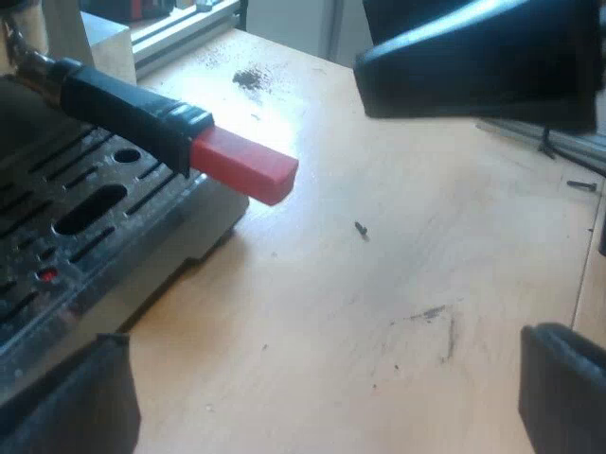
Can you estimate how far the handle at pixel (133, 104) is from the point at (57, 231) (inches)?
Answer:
5 in
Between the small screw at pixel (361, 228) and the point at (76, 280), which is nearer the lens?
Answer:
the point at (76, 280)
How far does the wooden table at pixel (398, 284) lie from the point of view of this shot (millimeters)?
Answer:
425 mm
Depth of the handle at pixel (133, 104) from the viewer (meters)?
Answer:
0.27 m
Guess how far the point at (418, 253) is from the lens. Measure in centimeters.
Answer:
45 cm
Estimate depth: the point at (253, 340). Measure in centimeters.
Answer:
37 cm
